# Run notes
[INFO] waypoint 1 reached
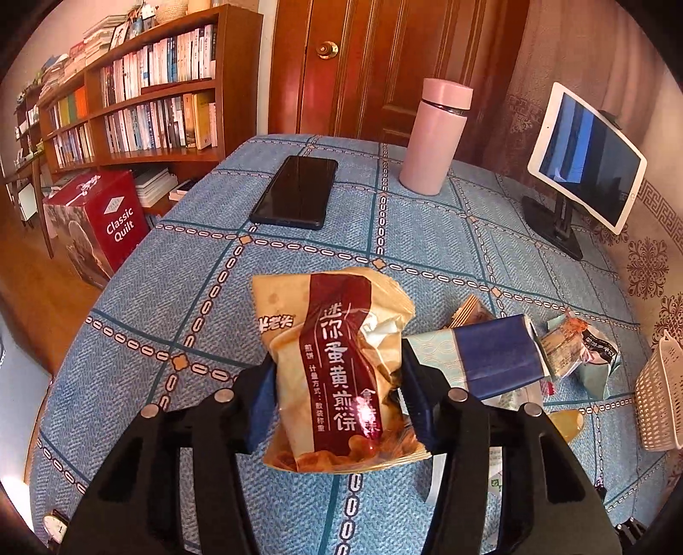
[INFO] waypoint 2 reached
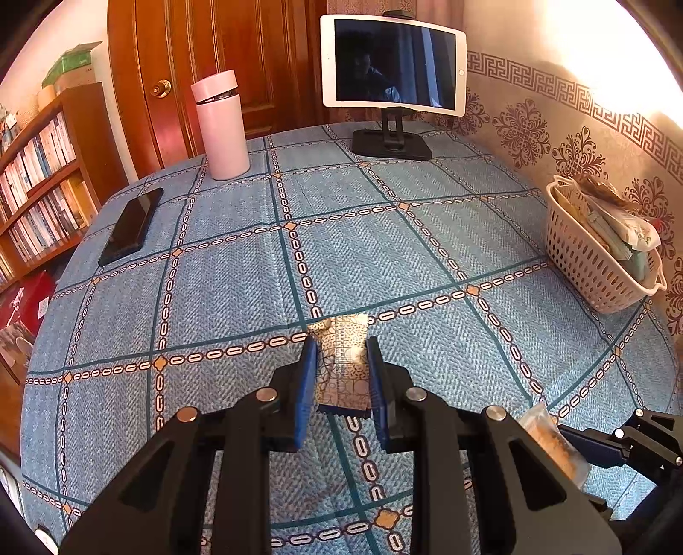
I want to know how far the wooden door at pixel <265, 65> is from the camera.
approximately 26.0 inches
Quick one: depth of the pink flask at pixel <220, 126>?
approximately 11.5 inches
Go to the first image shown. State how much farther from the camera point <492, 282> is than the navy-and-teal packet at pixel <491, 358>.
approximately 3.8 inches
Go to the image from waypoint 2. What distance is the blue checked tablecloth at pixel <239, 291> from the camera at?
approximately 8.0 inches
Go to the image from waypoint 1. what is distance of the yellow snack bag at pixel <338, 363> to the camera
approximately 3.7 inches
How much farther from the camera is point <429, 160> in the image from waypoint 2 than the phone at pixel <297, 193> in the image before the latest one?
4.0 inches
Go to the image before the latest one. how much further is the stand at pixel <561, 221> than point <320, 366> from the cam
approximately 9.1 inches
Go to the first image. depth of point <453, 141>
approximately 11.2 inches
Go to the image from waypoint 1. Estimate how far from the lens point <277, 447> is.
approximately 3.6 inches
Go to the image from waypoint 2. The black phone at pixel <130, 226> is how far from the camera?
approximately 10.7 inches
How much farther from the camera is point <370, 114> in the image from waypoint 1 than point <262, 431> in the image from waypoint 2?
28.8 inches
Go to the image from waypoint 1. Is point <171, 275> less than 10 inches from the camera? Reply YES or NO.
YES
